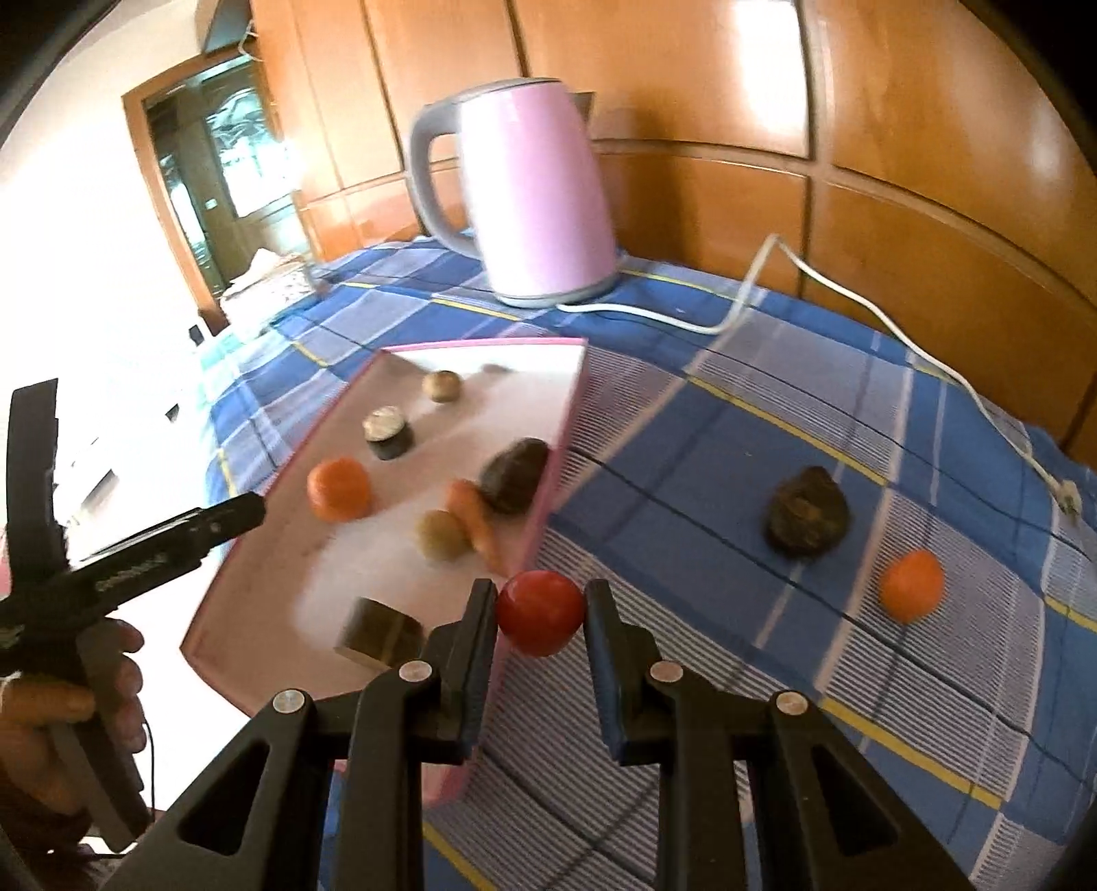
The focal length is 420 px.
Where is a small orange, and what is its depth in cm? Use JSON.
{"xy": [341, 493], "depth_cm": 22.7}
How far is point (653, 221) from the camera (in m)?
0.44
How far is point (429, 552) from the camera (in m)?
0.21
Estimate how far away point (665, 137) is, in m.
0.35
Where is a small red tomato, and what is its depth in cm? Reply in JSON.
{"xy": [539, 607], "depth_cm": 10.5}
